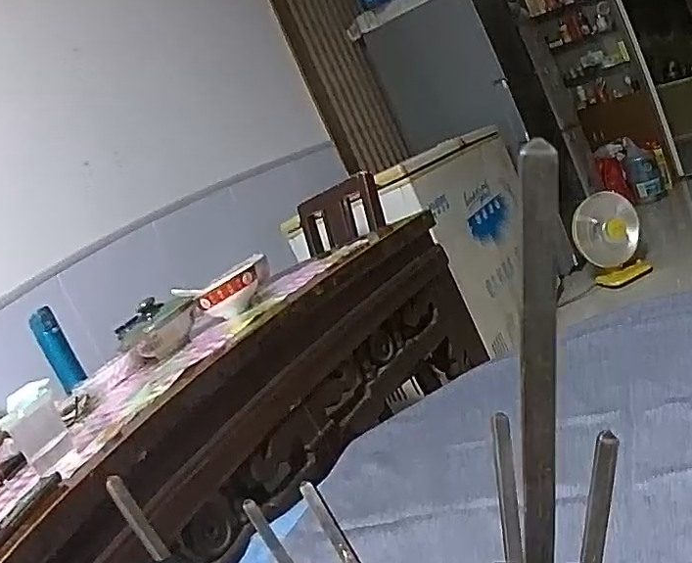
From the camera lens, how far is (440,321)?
42.17 inches

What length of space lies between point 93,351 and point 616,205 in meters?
2.13

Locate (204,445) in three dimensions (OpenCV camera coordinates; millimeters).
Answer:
(-161, 168, 633)

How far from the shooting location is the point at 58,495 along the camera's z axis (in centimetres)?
49.7

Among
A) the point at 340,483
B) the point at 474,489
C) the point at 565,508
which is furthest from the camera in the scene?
the point at 340,483

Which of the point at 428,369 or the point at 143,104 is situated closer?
the point at 428,369

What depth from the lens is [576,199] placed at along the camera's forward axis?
312.5 cm

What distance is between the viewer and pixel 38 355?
1415 mm

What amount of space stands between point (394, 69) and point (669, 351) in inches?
104.28

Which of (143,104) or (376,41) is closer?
(143,104)

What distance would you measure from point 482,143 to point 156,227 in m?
1.32

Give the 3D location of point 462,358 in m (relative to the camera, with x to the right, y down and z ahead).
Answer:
(0.215, 0.143, 1.095)

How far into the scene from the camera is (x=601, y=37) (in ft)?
13.02

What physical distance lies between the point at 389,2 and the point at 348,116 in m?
0.67

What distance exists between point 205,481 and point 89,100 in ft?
4.98

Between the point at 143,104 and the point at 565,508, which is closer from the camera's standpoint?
the point at 565,508

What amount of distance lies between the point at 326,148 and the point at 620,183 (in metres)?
2.15

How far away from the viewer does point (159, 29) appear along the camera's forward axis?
6.605ft

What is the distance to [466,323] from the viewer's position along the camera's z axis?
1.14 m

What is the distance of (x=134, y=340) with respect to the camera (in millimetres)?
937

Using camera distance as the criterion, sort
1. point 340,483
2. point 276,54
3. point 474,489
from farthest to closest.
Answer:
point 276,54 → point 340,483 → point 474,489

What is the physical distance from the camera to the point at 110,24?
6.047ft

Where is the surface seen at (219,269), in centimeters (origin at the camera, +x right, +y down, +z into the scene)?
(-41.8, -5.1, 197.0)
